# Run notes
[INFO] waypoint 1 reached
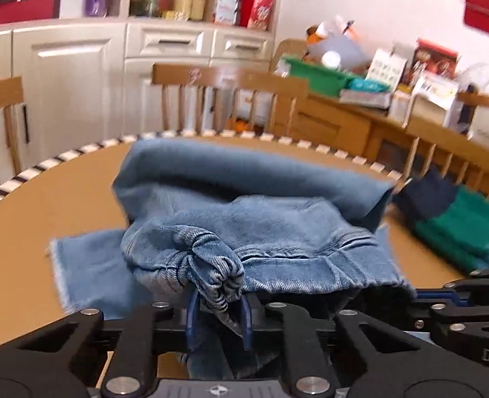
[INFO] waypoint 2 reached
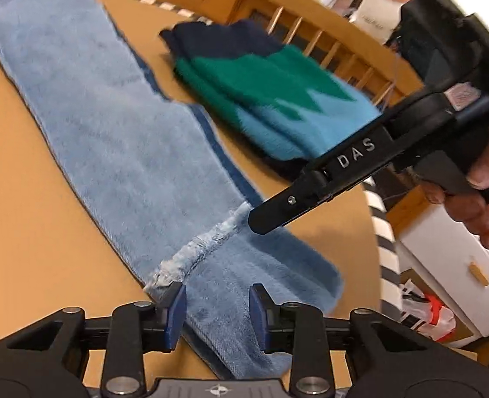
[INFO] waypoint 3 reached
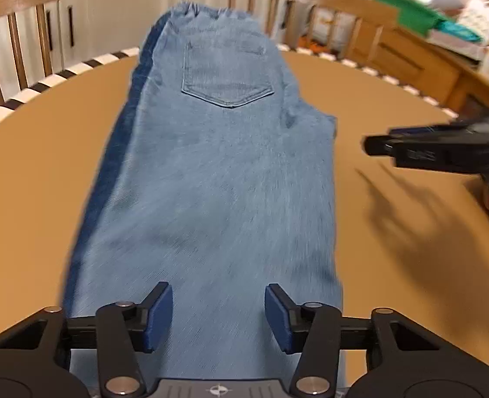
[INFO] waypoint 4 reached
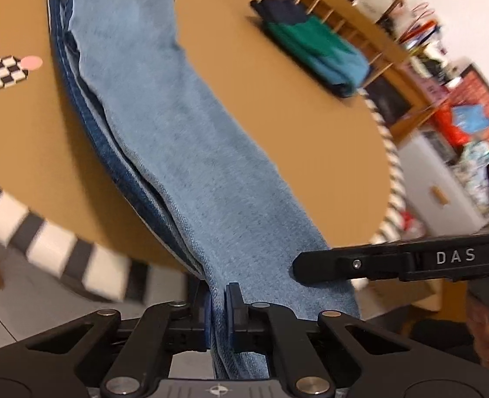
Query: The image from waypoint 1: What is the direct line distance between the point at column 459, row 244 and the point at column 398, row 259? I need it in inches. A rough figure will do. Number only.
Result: 5
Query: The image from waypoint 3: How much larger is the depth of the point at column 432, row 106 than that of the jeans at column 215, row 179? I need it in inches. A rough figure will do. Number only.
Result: 12
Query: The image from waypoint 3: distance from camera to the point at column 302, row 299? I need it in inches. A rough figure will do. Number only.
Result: 7
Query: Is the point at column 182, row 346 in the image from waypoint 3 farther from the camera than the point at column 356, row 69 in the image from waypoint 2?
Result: no
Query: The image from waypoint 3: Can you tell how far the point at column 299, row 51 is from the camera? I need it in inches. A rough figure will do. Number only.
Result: 22
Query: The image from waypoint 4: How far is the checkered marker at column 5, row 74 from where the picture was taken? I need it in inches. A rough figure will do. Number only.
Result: 10
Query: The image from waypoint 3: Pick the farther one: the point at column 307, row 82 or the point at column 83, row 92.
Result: point at column 307, row 82
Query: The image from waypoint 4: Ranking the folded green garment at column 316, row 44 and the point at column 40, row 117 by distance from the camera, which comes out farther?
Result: folded green garment at column 316, row 44
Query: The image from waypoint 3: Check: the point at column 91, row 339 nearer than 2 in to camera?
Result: no
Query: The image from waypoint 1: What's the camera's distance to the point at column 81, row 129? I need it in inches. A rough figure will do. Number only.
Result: 43
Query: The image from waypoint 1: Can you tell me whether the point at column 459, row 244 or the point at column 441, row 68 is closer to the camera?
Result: point at column 459, row 244
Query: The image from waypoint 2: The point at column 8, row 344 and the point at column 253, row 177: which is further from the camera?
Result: point at column 253, row 177
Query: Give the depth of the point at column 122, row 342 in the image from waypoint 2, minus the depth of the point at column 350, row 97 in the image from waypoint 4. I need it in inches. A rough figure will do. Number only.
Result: -23
